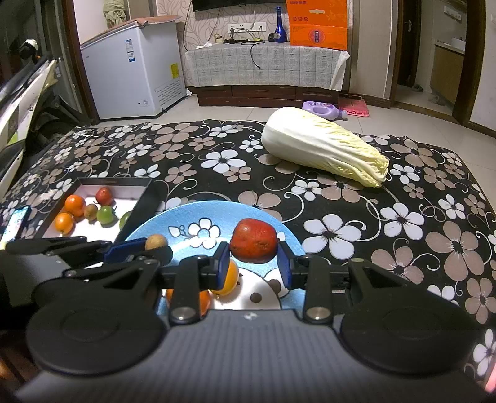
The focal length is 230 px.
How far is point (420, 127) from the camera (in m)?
1.480
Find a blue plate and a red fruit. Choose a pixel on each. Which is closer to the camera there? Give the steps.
Blue plate: pixel (193, 228), depth ≈ 26.7 cm
Red fruit: pixel (254, 241), depth ≈ 13.6 cm
Compare the depths: 13.6 < 26.7
Closer to the camera: red fruit
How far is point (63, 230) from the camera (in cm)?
26.5
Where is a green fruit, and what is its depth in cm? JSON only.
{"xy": [105, 216], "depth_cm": 28.1}
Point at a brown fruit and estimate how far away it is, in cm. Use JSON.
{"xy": [90, 210], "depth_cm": 28.6}
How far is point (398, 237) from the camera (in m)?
0.246
